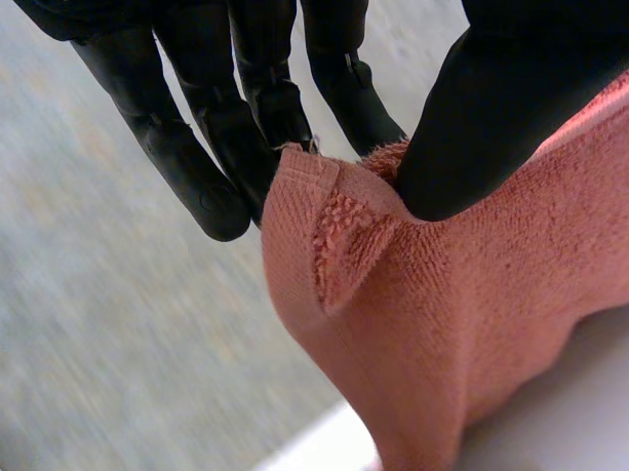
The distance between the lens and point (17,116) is 44cm.
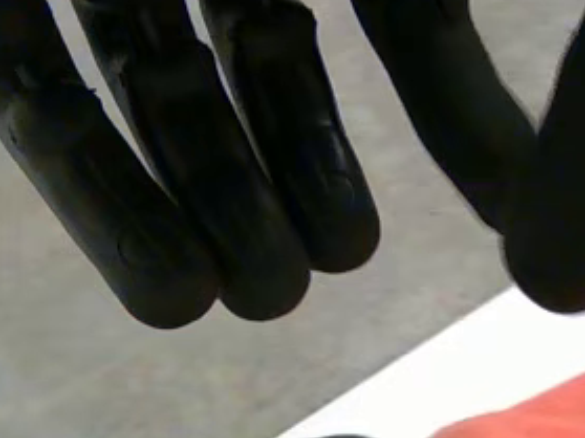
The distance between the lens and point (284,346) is 64cm.
